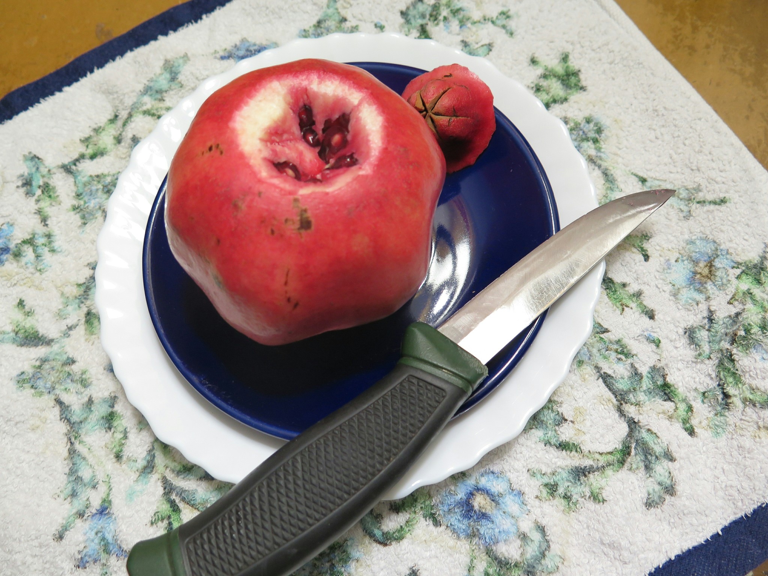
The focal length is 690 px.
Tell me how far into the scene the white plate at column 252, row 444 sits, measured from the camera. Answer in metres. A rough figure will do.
0.27m
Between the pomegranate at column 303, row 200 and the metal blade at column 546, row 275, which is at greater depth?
The metal blade
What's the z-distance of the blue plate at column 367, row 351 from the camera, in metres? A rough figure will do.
0.27m
